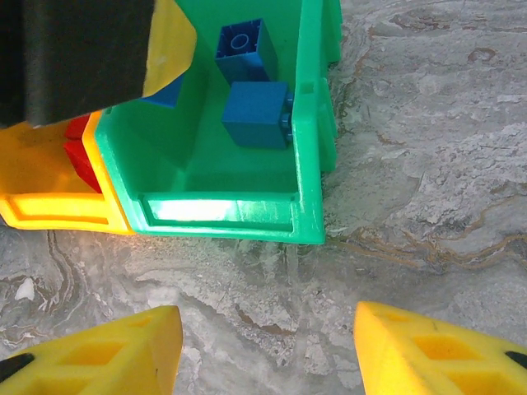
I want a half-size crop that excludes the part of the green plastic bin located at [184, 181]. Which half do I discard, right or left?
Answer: left
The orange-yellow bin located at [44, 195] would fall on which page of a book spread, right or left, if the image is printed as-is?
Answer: left
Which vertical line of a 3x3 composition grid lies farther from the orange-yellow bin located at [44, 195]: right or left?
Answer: right
